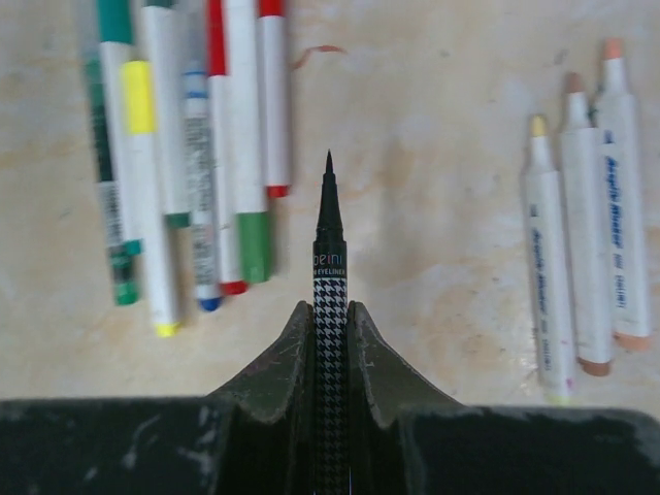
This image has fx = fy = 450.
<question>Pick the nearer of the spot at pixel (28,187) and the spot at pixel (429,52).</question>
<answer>It looks like the spot at pixel (429,52) is nearer.</answer>
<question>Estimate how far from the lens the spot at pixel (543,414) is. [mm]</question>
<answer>Depth: 33 mm.</answer>
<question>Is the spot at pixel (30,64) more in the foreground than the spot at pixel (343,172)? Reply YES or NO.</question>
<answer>NO</answer>
